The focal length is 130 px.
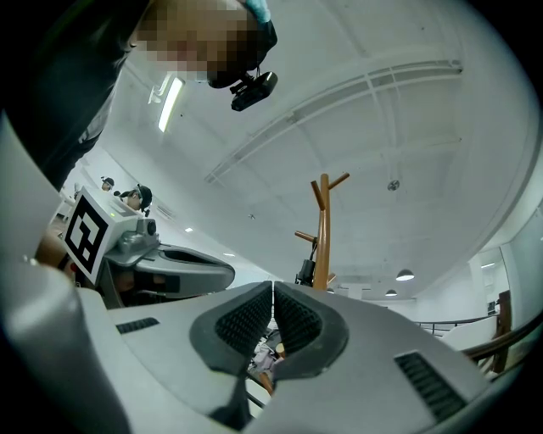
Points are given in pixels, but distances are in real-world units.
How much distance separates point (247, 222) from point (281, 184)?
6.494ft

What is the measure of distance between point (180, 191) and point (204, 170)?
45.35 inches

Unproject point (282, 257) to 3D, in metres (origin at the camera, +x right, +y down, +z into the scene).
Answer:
(0.407, 1.775, 5.344)

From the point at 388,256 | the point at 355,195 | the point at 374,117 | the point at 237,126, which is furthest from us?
the point at 388,256

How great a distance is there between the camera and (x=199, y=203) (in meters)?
3.728

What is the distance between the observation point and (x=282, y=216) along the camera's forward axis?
13.179 ft

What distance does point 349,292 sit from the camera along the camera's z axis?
5.121 meters

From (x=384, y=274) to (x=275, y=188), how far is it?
5.629 metres

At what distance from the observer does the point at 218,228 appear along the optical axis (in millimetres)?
4218

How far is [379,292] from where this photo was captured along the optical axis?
4323 millimetres

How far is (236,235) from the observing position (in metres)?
4.476

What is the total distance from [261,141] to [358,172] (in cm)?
195.2

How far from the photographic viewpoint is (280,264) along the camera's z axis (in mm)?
5544

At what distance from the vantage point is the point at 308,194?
303.5 centimetres

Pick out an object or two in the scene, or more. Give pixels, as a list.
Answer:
- strip light (170, 102)

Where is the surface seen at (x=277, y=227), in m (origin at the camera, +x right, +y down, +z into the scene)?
(0.189, 0.418, 4.583)

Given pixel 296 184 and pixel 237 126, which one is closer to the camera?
pixel 237 126
